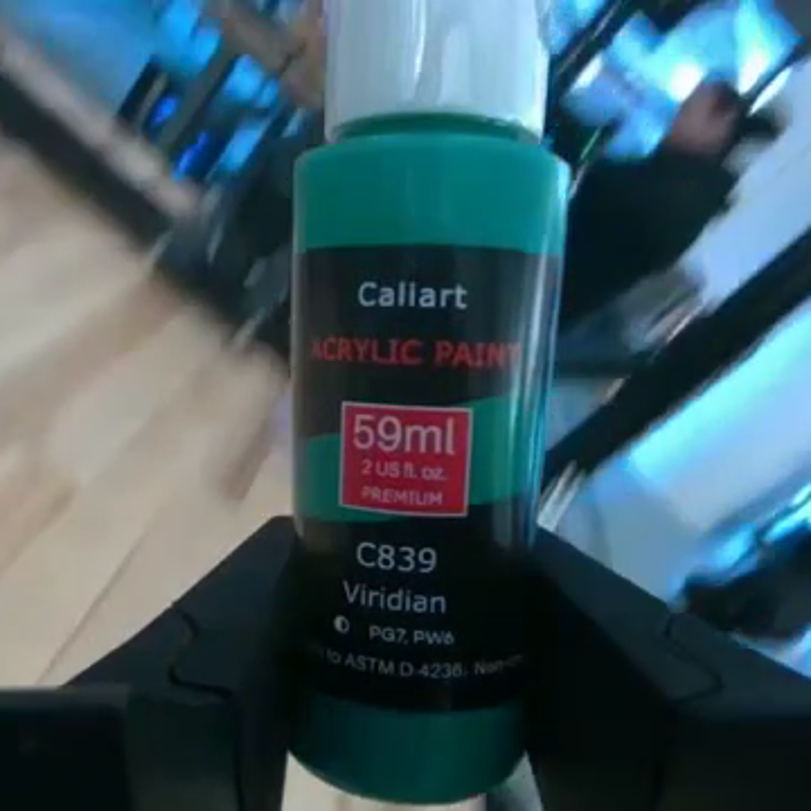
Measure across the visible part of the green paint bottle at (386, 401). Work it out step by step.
Real size: about 2.9 cm
Endpoints: (292, 401), (545, 402)
Size in pixels = sqrt((545 - 292)^2 + (402 - 401)^2) = 253 px
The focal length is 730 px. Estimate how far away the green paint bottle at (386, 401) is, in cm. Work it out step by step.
Depth = focal length * real size / size in pixels = 730 * 2.9 / 253 = 8.4 cm
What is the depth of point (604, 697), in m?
0.072
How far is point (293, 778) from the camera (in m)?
0.384
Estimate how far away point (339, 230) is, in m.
0.080
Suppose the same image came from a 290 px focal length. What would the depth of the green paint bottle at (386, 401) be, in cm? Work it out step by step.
Depth = focal length * real size / size in pixels = 290 * 2.9 / 253 = 3.3 cm
